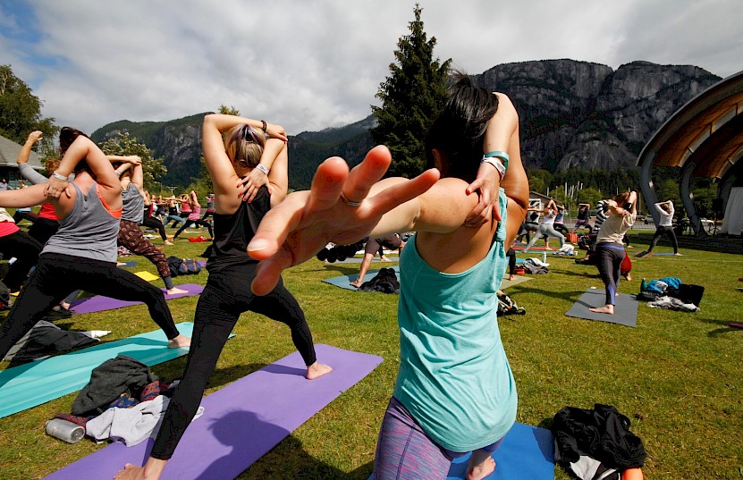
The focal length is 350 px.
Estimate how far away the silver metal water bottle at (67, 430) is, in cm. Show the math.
Opposite edges: (45, 423), (83, 437)
Physical size ≈ 34.3 cm
Size in pixels = sqrt((83 - 45)^2 + (437 - 423)^2) = 40 px
Distance from the camera = focal length * physical size / size in pixels = 350 * 34.3 / 40 = 300.1 cm
